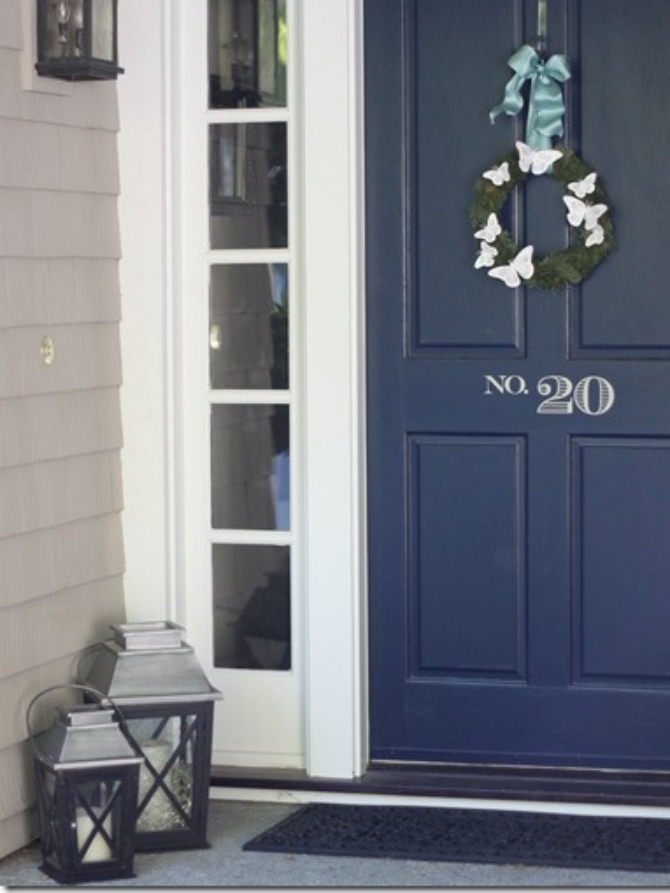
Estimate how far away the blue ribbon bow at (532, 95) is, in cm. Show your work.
Opposite edges: (560, 54), (527, 147)
True size ≈ 24.6 cm
Size in pixels = √((560 − 527)² + (147 − 54)²) = 99 px
Focal length ≈ 1840 px
Depth = focal length × true size / size in pixels = 1840 × 24.6 / 99 = 457.2 cm
